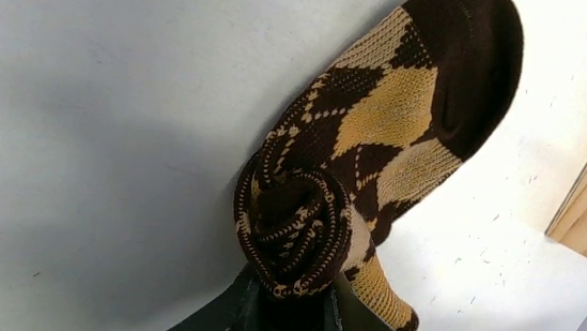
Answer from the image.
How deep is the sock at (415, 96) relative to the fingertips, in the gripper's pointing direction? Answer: 48 millimeters
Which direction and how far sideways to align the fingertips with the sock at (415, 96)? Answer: right by 41 millimeters
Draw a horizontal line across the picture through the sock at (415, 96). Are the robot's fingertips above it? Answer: no
